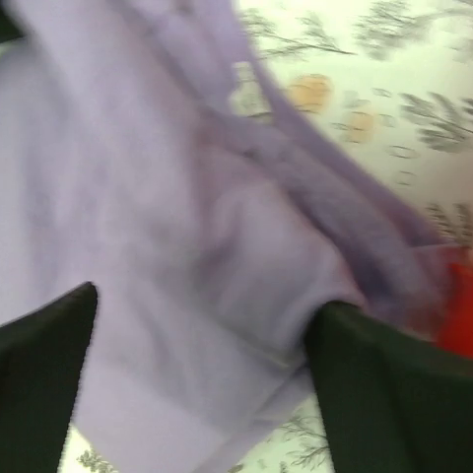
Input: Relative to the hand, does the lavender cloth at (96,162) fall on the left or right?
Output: left
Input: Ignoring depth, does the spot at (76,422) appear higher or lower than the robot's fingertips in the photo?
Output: lower
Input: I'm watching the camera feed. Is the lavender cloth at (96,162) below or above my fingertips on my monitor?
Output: above
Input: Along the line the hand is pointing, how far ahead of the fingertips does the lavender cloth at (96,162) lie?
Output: roughly 8 centimetres
